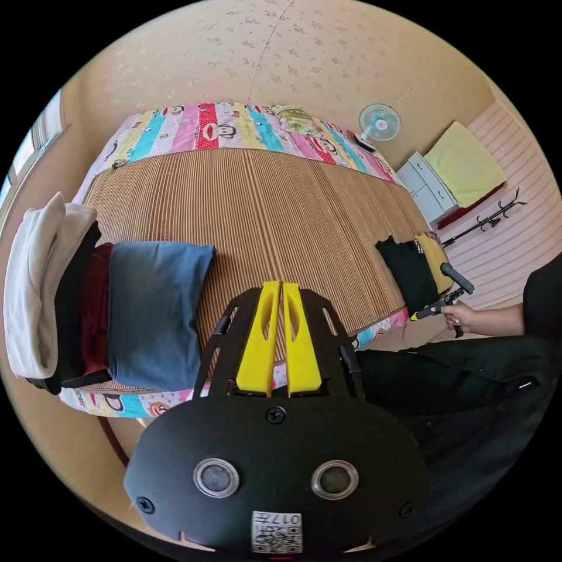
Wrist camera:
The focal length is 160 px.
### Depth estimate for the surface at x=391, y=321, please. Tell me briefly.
57.6 cm.

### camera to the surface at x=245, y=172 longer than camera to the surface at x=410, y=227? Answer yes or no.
No.

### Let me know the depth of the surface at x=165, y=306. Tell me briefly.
That's 32.2 cm.

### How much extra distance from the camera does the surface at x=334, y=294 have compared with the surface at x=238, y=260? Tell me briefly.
Close to 7.3 cm.

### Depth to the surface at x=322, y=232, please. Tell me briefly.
Approximately 58.3 cm.

